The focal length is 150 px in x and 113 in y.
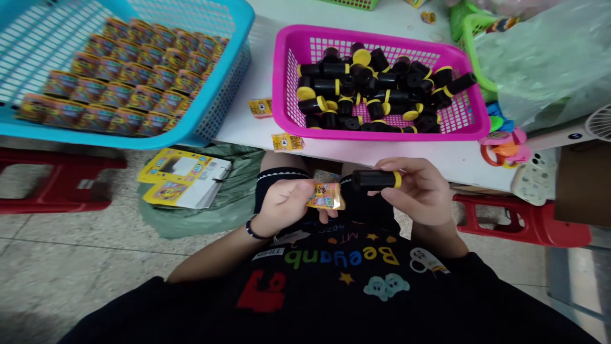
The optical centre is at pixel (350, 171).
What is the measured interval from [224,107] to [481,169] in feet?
1.781

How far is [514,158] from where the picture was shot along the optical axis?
0.341 metres

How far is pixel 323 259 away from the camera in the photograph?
210 millimetres

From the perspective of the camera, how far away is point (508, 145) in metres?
0.346

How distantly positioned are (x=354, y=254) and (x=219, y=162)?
764 mm

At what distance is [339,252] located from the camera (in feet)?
0.773

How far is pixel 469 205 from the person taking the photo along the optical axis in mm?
1060

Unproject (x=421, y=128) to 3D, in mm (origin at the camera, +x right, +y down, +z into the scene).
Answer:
(140, -113, 297)

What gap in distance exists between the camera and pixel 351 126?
0.260 metres

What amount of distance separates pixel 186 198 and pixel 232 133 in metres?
0.586

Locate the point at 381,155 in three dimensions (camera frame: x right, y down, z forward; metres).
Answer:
(0.067, -0.048, 0.322)

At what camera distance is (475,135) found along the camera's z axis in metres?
0.249

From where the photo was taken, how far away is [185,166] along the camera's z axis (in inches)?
24.94

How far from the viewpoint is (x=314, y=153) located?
28.9cm

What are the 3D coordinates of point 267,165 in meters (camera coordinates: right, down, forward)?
(-0.265, -0.031, 0.491)

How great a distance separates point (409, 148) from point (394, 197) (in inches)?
8.79

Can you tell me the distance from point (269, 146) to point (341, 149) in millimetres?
135

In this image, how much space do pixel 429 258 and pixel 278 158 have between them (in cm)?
50.0
